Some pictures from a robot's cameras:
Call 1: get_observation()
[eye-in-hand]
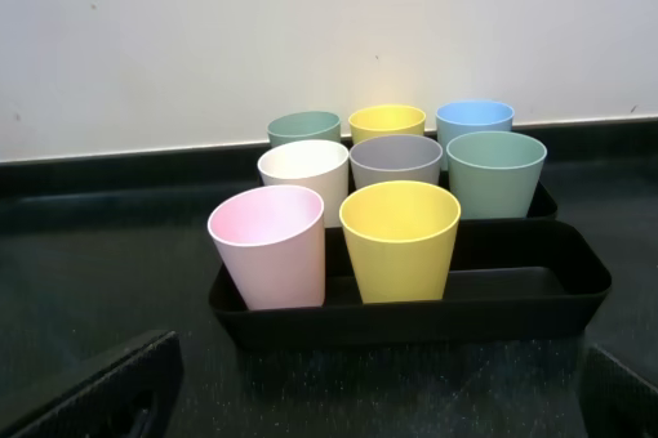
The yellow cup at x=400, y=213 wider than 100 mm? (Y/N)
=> N
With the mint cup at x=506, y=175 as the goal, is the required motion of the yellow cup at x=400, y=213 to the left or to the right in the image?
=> Right
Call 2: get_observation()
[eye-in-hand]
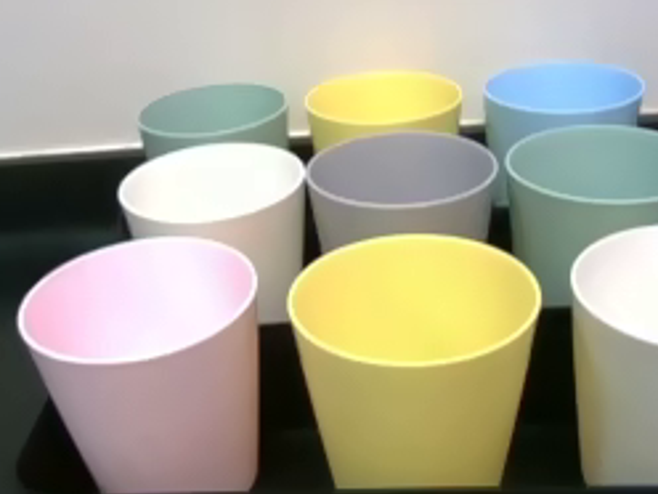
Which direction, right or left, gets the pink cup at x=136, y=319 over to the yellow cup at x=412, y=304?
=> Right
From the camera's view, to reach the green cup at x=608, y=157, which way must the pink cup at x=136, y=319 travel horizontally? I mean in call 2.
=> Right
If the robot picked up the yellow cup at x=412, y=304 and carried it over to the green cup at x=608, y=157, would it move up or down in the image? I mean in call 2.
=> Up
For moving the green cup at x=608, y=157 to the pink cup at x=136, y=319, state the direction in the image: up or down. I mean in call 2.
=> Down
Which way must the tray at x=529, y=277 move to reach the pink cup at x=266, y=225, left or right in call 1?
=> Left
